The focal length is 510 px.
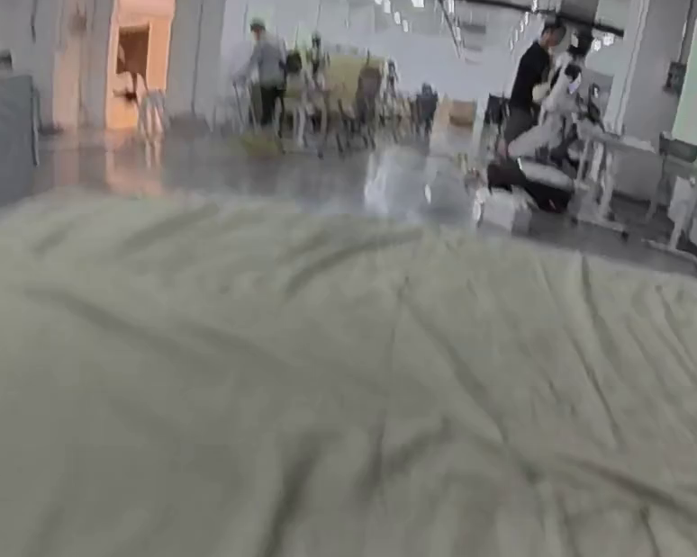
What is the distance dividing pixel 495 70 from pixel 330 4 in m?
2.551

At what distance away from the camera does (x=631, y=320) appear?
2.168 ft

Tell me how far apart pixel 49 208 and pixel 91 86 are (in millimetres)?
7148

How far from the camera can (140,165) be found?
4.534m

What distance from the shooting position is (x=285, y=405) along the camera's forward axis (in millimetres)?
396

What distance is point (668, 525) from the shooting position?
28.9cm

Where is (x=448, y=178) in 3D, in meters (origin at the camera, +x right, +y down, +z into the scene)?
(0.931, -0.976, 4.835)

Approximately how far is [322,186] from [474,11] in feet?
14.805

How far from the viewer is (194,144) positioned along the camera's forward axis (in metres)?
5.681

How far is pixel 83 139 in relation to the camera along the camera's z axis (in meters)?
5.942

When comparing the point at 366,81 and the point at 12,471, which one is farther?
the point at 366,81

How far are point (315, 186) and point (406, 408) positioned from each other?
12.053 ft

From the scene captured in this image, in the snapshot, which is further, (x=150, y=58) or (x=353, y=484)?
(x=150, y=58)

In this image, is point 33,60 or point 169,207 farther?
point 33,60

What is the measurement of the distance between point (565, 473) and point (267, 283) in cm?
41.6

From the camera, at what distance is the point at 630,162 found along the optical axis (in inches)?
191.59

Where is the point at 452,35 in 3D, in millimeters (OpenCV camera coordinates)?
(1339, -3520, 6810)

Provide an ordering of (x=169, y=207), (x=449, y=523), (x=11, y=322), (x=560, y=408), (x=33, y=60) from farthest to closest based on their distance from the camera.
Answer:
(x=33, y=60) → (x=169, y=207) → (x=11, y=322) → (x=560, y=408) → (x=449, y=523)

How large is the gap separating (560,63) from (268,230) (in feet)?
12.528

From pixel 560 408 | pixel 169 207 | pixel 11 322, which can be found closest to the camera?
pixel 560 408

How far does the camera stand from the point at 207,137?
6.154 meters

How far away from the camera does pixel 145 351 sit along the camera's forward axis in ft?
1.498

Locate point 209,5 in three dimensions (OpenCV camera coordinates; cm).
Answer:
(-196.7, -378.4, 642.2)
